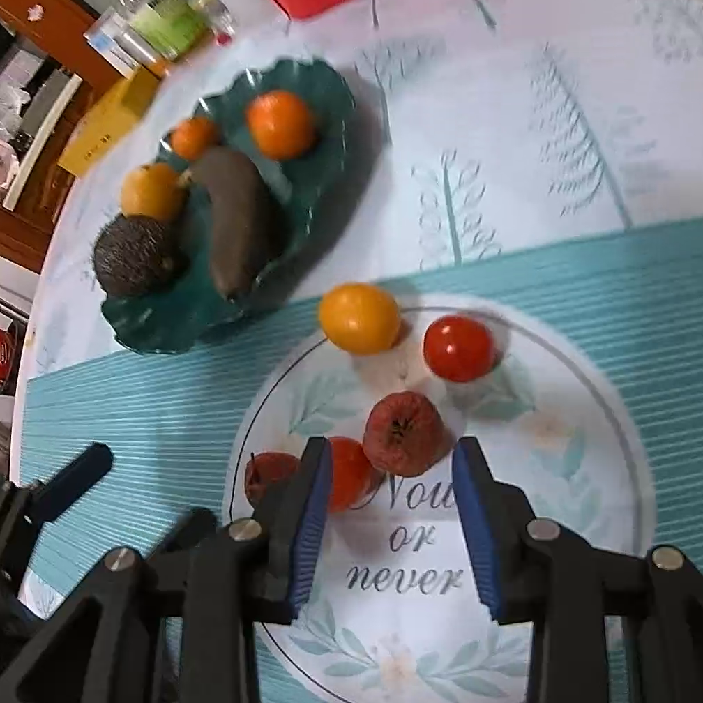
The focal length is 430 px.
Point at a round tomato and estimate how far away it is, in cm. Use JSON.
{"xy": [458, 348], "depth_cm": 15.5}
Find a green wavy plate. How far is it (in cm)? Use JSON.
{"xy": [314, 81], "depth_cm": 25.2}
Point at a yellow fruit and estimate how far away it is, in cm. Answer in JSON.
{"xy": [360, 319], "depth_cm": 17.1}
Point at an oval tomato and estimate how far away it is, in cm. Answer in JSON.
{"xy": [352, 472], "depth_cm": 15.3}
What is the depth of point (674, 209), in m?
0.152
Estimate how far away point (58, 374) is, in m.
0.336
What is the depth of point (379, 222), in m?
0.214
